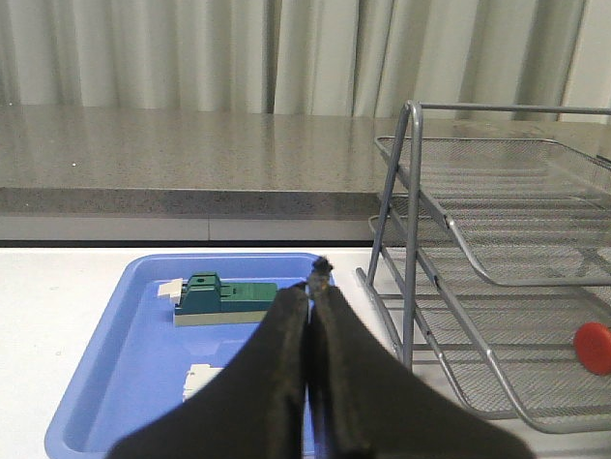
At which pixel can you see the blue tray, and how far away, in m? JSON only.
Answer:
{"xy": [113, 385], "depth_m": 0.459}

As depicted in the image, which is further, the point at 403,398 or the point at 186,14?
the point at 186,14

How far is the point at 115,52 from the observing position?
116.5cm

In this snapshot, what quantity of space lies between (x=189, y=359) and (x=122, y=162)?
427mm

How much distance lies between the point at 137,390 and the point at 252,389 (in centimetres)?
42.9

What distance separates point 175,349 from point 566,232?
0.417m

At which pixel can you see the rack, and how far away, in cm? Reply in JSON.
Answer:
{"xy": [413, 192], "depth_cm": 44.1}

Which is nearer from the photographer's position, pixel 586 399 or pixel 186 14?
pixel 586 399

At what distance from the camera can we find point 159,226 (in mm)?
717

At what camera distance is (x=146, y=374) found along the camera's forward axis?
18.75 inches

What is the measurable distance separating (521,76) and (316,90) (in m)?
0.543

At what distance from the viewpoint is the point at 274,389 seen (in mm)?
74

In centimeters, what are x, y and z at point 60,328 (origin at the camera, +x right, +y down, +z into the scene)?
(-27.3, 11.0, 54.0)

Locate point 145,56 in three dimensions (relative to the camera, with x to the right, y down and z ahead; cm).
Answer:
(-38.2, -41.2, 112.4)

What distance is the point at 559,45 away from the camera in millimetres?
1210

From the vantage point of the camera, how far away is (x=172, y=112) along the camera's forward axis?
1.175 metres

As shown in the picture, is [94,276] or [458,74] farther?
[458,74]

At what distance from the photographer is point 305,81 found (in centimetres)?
123.0

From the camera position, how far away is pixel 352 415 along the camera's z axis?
0.066 m
